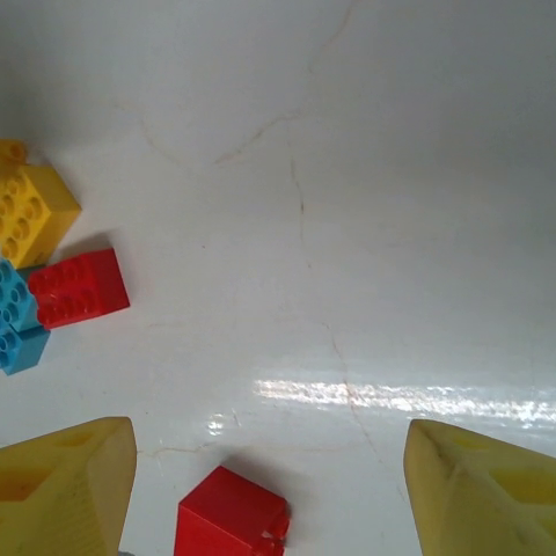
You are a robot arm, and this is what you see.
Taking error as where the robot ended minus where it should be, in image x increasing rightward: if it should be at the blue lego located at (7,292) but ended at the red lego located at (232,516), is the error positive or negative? Positive.
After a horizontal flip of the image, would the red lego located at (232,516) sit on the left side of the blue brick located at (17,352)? Yes.
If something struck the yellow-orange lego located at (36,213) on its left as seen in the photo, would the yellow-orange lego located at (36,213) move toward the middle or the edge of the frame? The middle.
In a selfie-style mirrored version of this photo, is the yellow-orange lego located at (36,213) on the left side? No.
